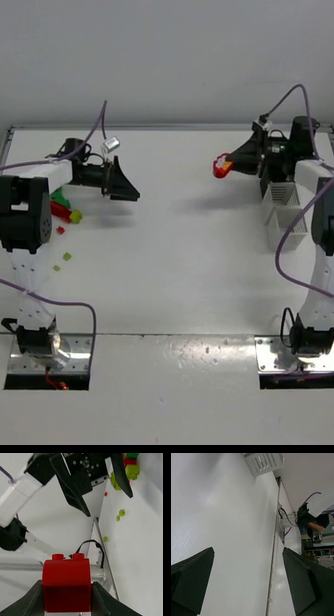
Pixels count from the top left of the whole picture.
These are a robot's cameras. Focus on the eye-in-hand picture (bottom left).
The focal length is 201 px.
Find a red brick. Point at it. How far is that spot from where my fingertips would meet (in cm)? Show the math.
Where the fingertips would meet: at (68, 583), depth ~ 14.9 cm
Red brick: at (66, 583), depth ~ 13.1 cm
Forward = object depth - fingertip depth = 13.1 - 14.9 = -1.8 cm
Right of the fingertips ~ -0.1 cm
Down from the fingertips ~ -0.3 cm
Straight-line distance = sqrt(forward**2 + right**2 + down**2) = sqrt((-1.8)**2 + (-0.1)**2 + (-0.3)**2) = 1.8 cm
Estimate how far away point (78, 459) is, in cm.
38.4
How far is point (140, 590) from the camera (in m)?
0.48
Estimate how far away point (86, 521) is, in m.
1.04
